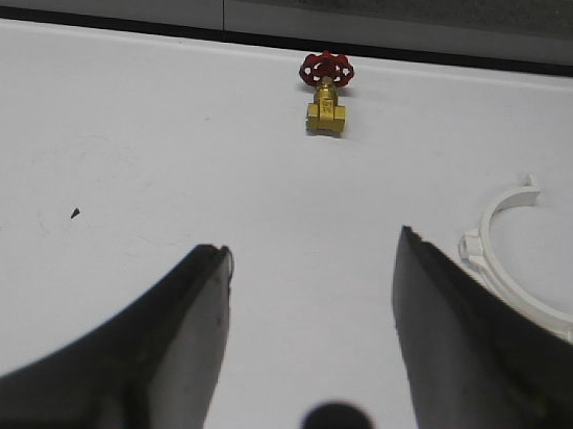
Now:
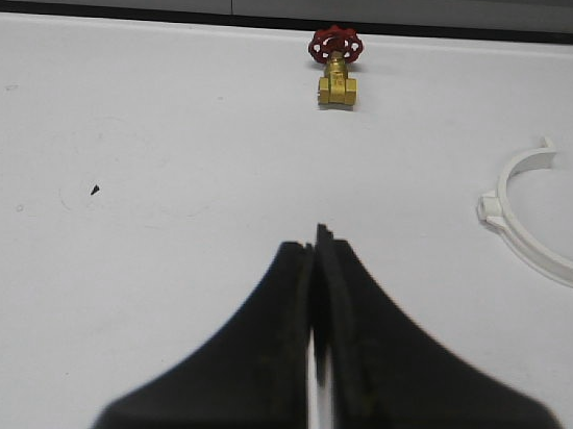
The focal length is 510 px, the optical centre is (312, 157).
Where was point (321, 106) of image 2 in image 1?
[309, 132]
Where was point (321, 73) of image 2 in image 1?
[311, 97]
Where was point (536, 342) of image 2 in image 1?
hidden
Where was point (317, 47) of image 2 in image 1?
[308, 70]
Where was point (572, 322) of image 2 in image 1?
hidden
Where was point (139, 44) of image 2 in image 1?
[127, 57]
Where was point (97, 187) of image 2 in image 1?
[77, 211]
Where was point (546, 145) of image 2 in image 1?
[530, 183]
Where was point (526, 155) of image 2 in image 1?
[510, 194]
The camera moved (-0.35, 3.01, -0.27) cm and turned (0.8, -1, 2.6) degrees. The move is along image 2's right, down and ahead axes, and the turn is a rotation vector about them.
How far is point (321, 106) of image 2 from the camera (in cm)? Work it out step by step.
Same point in image 1: (309, 132)
Lens distortion: small
With the camera's turn undone = (309, 132) rotated by (-0.8, 1, -2.6) degrees = (317, 139)
Disparity in y = 139 - 106 = 33 px
Pixels from centre = 139 - 157 = -18 px
Depth = (focal length * move down - pixels from centre * move ahead) / disparity = (510 * 3.01 - (-18) * (-0.27)) / 33 = (1535.1 - 4.86) / 33 = 1530.24 / 33 = 46.4 cm
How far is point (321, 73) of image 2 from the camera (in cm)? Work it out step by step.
Same point in image 1: (311, 97)
Lens distortion: small
With the camera's turn undone = (311, 97) rotated by (-0.8, 1, -2.6) degrees = (317, 104)
Disparity in y = 104 - 73 = 31 px
Pixels from centre = 104 - 157 = -53 px
Depth = (focal length * move down - pixels from centre * move ahead) / disparity = (510 * 3.01 - (-53) * (-0.27)) / 31 = (1535.1 - 14.31) / 31 = 1520.79 / 31 = 49.1 cm
